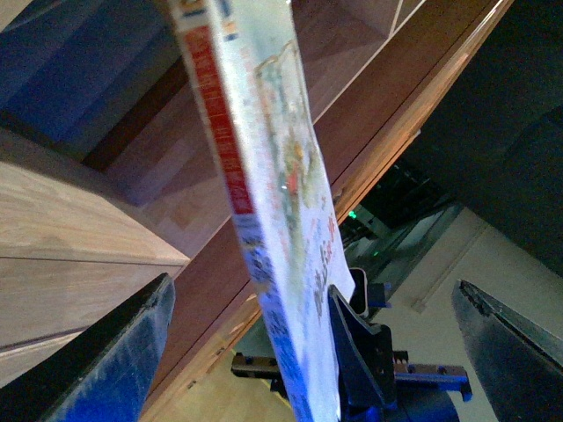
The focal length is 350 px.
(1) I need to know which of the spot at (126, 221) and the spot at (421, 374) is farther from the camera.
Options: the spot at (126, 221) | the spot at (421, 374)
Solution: the spot at (126, 221)
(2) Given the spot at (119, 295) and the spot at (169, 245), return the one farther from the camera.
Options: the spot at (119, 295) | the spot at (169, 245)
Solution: the spot at (169, 245)
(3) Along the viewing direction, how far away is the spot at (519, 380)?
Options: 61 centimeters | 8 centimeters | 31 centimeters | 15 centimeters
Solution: 8 centimeters
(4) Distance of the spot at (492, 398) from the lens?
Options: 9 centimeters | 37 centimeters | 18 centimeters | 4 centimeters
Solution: 9 centimeters
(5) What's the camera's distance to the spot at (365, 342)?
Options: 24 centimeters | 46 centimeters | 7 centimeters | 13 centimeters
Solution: 24 centimeters
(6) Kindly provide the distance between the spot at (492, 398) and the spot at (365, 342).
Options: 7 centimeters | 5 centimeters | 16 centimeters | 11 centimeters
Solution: 16 centimeters
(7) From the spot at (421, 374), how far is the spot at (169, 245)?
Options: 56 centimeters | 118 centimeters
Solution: 56 centimeters
